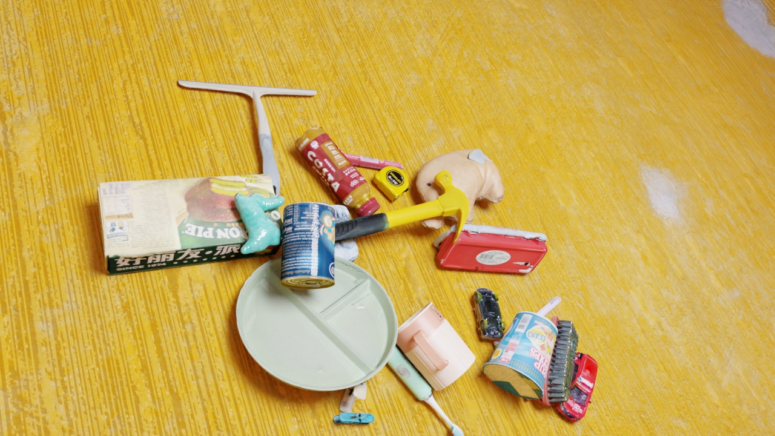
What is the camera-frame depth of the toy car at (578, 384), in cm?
92.7
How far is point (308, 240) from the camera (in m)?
0.744
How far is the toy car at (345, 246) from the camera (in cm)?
89.7
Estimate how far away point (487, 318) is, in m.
0.914
